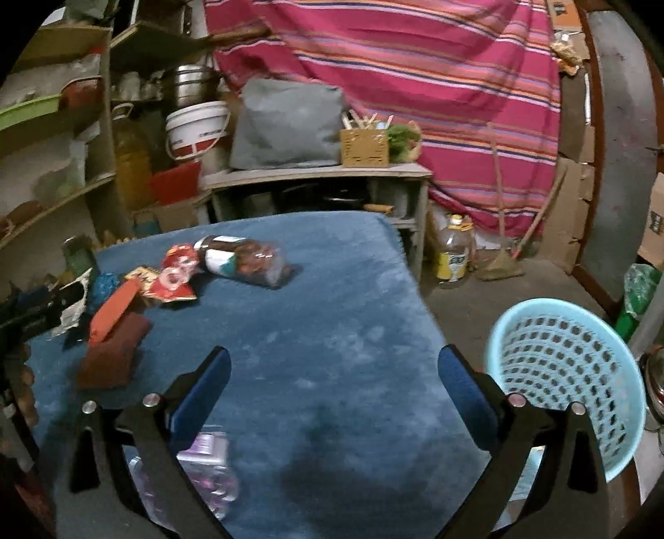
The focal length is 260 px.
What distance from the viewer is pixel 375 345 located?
0.226 meters

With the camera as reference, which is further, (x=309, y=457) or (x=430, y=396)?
(x=430, y=396)

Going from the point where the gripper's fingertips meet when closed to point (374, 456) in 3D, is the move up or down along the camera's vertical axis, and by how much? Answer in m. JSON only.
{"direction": "down", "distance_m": 0.086}

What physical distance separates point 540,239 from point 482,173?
0.631 metres

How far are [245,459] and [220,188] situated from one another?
0.858m

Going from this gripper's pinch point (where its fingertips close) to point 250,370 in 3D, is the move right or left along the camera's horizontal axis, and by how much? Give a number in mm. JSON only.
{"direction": "left", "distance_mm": 76}

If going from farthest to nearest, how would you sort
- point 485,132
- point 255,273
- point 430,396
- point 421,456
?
point 485,132 > point 255,273 > point 430,396 > point 421,456

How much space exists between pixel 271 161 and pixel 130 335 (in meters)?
0.812

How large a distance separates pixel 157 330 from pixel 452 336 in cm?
92.3

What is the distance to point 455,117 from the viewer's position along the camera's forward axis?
38.03 inches

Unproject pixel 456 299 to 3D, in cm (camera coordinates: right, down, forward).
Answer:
(54.7, 12.1, 103.6)

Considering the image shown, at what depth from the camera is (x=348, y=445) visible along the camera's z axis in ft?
0.479

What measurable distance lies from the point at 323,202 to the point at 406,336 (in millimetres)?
713

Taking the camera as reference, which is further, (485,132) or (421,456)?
(485,132)

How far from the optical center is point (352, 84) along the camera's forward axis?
0.903 meters

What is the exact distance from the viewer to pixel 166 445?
0.147 feet

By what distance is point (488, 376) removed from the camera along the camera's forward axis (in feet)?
0.249

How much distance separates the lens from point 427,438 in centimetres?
14.0

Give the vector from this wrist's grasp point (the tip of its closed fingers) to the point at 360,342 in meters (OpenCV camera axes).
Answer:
(0.024, 0.028, 0.101)

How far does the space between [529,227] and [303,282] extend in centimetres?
149.0

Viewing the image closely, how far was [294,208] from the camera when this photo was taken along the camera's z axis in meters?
0.991

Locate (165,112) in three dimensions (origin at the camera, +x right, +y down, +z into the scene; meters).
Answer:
(-0.757, -0.721, 0.795)

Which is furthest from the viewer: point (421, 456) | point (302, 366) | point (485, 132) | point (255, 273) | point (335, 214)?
point (485, 132)

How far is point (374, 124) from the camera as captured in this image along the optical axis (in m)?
0.749

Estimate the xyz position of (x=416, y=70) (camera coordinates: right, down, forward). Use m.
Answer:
(0.374, -0.913, 0.839)

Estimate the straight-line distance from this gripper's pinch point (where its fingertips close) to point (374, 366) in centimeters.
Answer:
9.3
